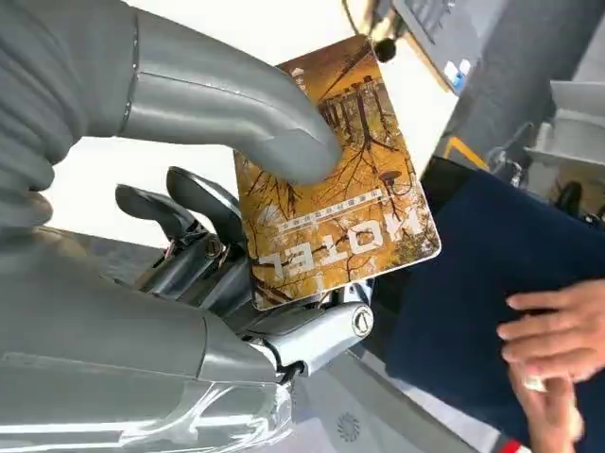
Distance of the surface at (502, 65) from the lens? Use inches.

82.8 in

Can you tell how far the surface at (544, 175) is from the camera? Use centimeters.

273.7 cm

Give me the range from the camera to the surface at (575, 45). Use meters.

2.586 m

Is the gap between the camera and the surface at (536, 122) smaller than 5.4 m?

Yes

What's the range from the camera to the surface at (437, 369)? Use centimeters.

58.5 cm

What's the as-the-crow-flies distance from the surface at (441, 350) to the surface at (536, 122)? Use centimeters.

262.8 cm

